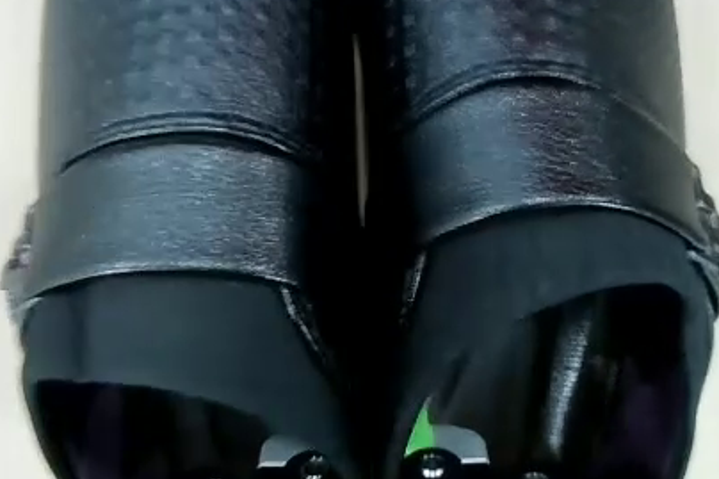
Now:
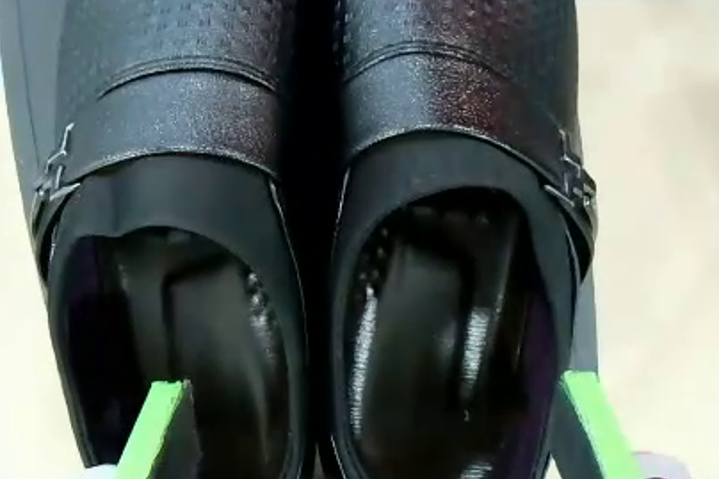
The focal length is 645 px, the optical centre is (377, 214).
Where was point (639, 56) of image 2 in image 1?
out of view
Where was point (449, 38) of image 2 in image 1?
moved
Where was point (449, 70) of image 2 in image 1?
moved
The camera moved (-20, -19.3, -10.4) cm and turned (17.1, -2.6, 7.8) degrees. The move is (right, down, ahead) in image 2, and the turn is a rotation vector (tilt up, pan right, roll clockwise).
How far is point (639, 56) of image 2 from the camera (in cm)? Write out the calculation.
Match in image 1: out of view, so can't triangulate
Estimated depth ~ 33.6 cm
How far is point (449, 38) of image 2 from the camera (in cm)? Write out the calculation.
Match in image 1: it moved, so can't triangulate
Estimated depth ~ 15.2 cm
